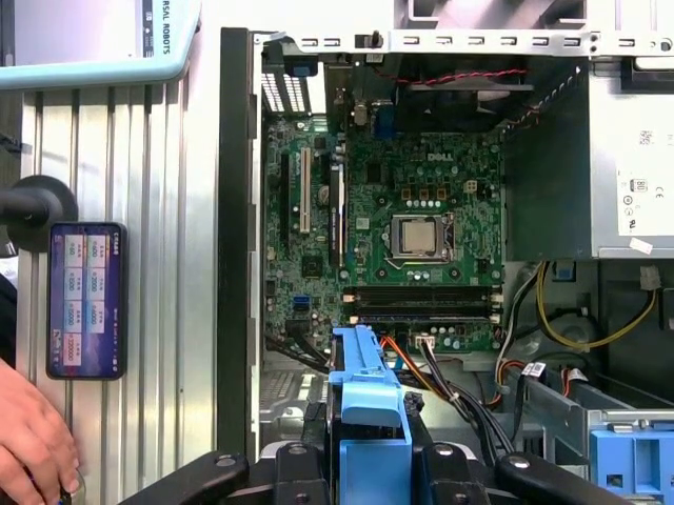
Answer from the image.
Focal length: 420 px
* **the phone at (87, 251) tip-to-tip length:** 164 mm
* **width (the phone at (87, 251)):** 82 mm
